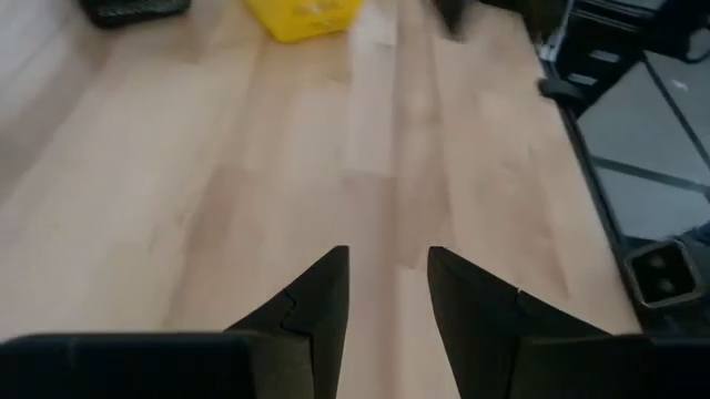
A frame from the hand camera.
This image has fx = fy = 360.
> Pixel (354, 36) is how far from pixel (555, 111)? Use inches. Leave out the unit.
10
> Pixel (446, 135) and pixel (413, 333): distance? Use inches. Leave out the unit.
8
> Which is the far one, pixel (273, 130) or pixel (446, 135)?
pixel (446, 135)
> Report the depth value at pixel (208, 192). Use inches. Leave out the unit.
10
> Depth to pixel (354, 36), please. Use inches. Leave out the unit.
16
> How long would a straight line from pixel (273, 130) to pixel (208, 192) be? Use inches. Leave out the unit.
3
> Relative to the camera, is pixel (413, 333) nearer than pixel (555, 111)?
yes
